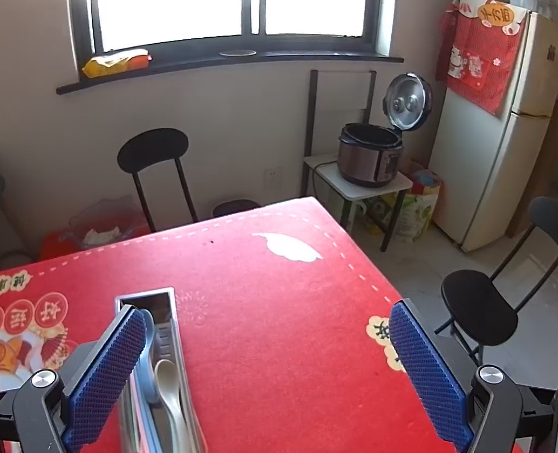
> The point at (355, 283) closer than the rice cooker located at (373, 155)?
yes
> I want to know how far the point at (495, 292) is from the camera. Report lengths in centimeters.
94.3 centimeters
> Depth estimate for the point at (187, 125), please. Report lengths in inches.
49.9 inches
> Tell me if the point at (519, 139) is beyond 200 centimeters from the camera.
no
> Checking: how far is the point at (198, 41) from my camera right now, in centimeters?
119.2 centimeters
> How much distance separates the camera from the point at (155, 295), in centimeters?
49.3 centimeters
